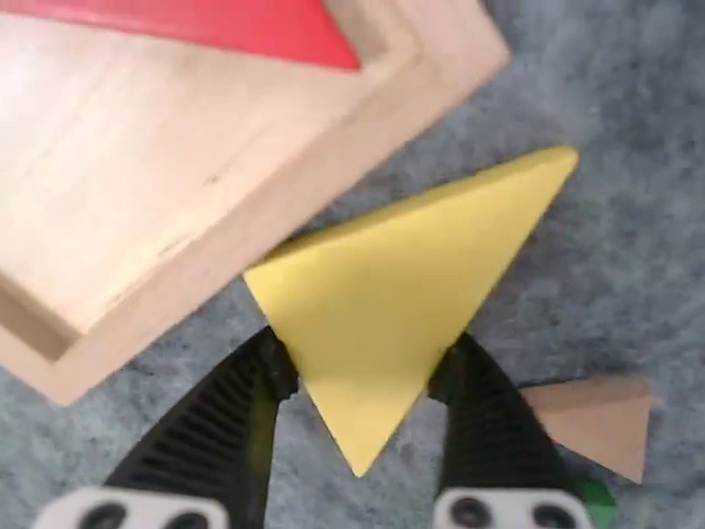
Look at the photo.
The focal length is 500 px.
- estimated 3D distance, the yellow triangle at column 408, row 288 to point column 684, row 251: 6 cm
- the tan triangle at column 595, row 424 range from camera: 12 cm
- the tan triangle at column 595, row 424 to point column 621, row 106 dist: 7 cm
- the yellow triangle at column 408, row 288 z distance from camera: 10 cm
